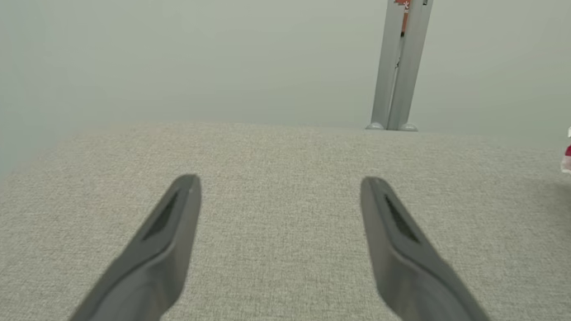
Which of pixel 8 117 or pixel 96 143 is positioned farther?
pixel 8 117

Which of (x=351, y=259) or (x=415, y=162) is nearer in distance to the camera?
(x=351, y=259)

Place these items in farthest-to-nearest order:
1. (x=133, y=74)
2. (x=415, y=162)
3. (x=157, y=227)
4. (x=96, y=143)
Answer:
1. (x=133, y=74)
2. (x=96, y=143)
3. (x=415, y=162)
4. (x=157, y=227)

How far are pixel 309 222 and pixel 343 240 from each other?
0.03 meters

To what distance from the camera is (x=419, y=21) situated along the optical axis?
71.9 centimetres

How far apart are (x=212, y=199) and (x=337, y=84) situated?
504 millimetres

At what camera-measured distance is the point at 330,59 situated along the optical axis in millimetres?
753

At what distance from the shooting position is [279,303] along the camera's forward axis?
242mm

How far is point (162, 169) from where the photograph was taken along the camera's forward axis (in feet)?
1.24

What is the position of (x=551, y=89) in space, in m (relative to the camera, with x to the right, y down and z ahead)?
(0.503, -0.134, 0.772)

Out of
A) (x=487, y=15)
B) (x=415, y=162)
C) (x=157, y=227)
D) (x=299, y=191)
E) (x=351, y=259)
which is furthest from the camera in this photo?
(x=487, y=15)

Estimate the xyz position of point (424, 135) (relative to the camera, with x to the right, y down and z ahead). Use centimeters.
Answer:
(15.9, -2.8, 46.8)

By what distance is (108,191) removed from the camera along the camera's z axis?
0.35 meters

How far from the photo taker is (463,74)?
0.76 meters

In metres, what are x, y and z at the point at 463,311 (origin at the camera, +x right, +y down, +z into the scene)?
(0.031, 0.026, 0.069)

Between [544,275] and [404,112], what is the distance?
0.57m

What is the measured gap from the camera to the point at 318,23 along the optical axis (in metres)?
0.72

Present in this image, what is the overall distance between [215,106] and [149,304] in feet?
2.44

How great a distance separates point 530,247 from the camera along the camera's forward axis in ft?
0.95

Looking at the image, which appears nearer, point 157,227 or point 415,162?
point 157,227

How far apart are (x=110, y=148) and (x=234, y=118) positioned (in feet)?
1.31

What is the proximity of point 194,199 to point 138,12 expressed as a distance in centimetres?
71.5

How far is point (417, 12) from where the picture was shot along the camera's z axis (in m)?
0.71
